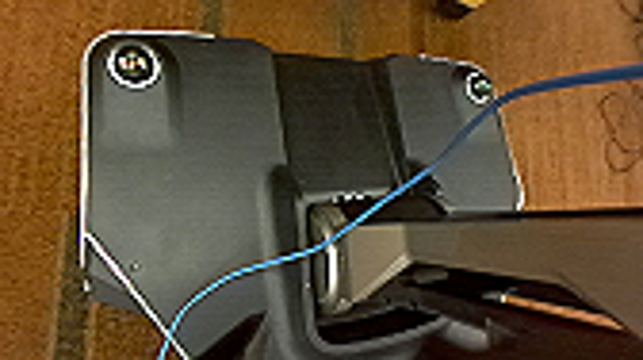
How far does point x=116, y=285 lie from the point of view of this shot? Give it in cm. 37.2 centimeters
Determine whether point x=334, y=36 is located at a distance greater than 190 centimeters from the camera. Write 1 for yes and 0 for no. 0
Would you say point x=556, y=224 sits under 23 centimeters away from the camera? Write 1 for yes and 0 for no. 1
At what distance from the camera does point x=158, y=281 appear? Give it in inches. 15.2 inches
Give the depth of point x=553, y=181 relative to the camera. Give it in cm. 106.1 centimeters
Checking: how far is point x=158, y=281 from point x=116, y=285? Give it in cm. 4.1 centimeters
